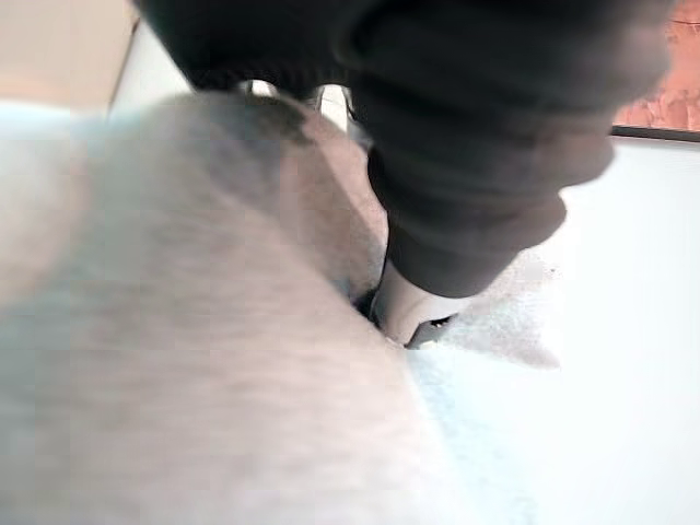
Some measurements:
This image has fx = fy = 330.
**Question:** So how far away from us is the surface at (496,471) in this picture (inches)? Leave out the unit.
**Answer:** 3.2

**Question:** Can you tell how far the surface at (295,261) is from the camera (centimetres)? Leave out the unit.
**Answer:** 7.6

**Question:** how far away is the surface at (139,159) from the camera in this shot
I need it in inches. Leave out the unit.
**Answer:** 2.9

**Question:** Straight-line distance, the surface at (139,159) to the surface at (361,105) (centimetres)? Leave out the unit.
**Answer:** 5.5

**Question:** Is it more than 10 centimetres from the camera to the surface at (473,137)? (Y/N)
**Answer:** N

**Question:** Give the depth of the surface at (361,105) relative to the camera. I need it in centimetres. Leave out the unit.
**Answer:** 5.0

